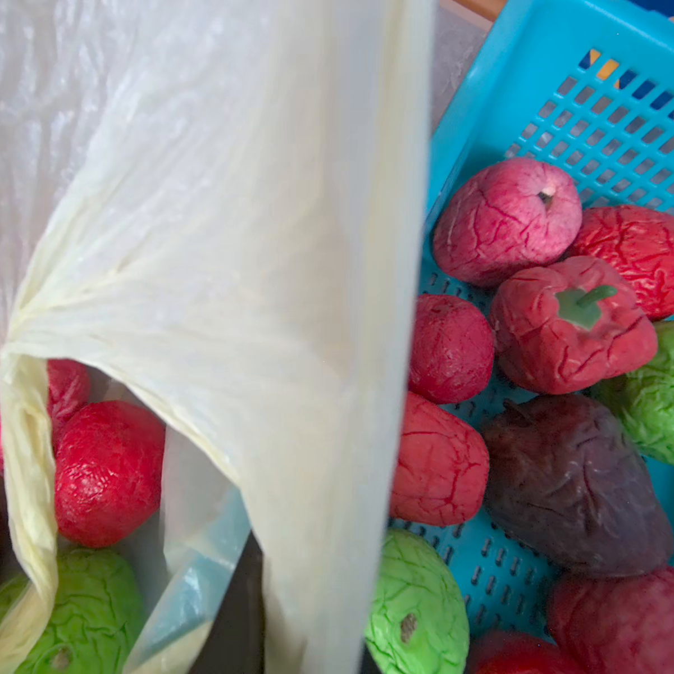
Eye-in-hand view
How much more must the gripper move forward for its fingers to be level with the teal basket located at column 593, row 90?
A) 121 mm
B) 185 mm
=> B) 185 mm
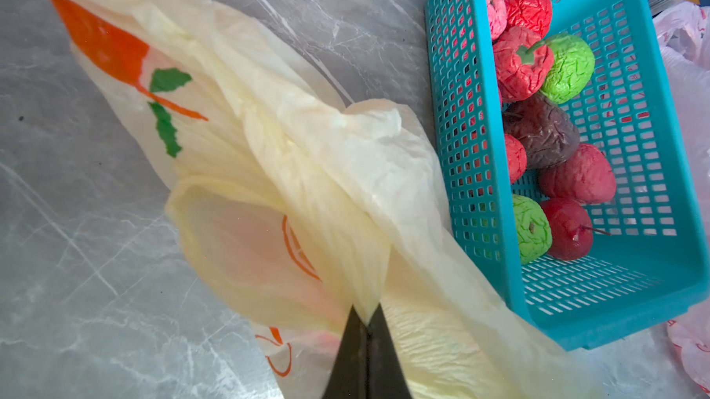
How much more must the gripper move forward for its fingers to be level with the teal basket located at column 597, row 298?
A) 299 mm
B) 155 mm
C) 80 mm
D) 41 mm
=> C) 80 mm
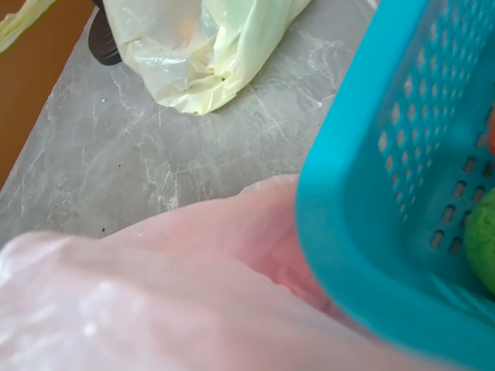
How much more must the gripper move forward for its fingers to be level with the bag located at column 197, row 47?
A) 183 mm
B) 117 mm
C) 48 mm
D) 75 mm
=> A) 183 mm
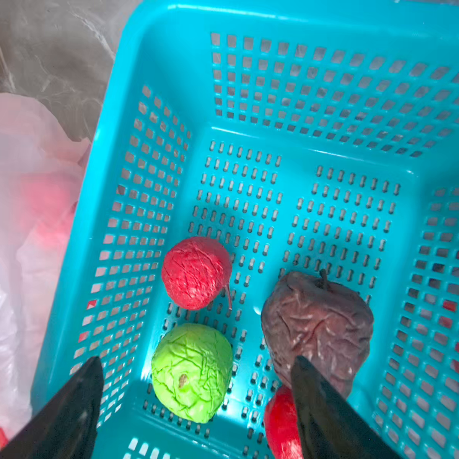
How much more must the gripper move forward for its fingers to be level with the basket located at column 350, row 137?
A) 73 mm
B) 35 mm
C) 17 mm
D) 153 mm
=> D) 153 mm
